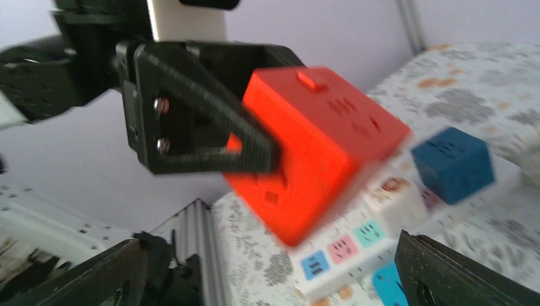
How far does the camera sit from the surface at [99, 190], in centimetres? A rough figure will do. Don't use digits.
sixty-six centimetres
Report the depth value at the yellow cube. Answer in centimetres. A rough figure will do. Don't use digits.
yellow cube not visible
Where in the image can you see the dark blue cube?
[453, 163]
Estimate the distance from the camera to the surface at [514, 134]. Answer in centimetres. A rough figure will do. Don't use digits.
thirty-eight centimetres
